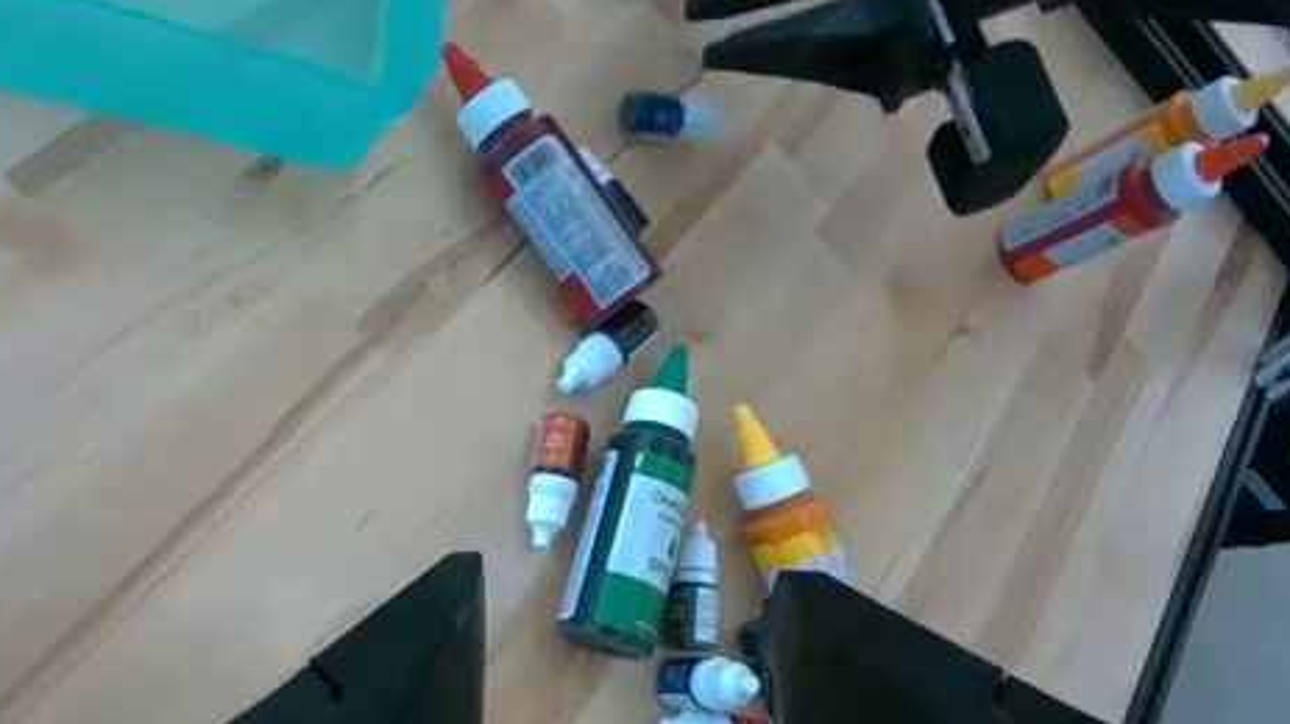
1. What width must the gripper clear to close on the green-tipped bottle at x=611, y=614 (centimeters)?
3.2 cm.
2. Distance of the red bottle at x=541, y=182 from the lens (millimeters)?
332 mm.
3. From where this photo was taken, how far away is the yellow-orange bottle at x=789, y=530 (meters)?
0.344 m.
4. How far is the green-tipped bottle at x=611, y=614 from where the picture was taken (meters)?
0.302 m.
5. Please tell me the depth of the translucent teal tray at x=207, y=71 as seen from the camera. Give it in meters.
0.268 m.
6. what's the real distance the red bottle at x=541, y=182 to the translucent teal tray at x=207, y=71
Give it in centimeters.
11.9 cm.
